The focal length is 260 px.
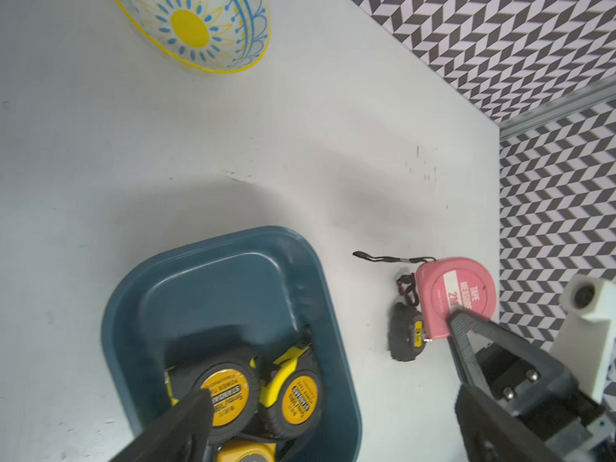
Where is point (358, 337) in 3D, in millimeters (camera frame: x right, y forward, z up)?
(72, 358, -142)

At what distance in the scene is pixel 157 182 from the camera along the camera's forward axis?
0.815 ft

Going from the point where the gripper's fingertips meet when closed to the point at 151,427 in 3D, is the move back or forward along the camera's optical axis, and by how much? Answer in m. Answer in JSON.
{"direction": "back", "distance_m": 0.022}

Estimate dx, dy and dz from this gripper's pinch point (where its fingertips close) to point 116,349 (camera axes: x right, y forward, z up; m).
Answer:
(-0.125, 0.073, -0.016)

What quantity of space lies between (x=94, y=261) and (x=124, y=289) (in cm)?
6.9

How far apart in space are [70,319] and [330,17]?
46.4 cm

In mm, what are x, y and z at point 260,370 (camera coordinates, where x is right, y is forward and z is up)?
(-48, 261, -135)

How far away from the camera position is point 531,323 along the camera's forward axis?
60.5 centimetres

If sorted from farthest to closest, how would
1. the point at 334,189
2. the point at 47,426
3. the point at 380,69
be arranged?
the point at 380,69
the point at 334,189
the point at 47,426

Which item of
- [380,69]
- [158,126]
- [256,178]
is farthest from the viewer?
[380,69]

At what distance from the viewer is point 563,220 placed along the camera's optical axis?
57.4cm

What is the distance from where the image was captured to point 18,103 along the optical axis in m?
0.205

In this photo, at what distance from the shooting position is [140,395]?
18.6 centimetres

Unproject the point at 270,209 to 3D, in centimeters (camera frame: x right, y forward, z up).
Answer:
(-4.3, 30.8, 2.3)

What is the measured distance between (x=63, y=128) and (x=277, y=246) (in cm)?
19.5

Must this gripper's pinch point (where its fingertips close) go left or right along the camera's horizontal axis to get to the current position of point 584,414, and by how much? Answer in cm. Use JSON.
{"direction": "right", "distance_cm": 17.9}

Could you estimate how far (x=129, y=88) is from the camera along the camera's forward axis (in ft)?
0.804

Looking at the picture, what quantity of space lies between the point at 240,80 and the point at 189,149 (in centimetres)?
10.2

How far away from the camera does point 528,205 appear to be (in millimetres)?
631

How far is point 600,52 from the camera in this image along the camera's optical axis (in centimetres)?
47.8

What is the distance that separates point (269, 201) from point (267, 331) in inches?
5.47

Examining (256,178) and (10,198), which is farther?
(256,178)

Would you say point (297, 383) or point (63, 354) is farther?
point (297, 383)

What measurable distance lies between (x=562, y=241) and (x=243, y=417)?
74.0 cm

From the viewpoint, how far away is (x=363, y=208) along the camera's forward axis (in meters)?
0.395

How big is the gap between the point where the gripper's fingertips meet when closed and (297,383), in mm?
184
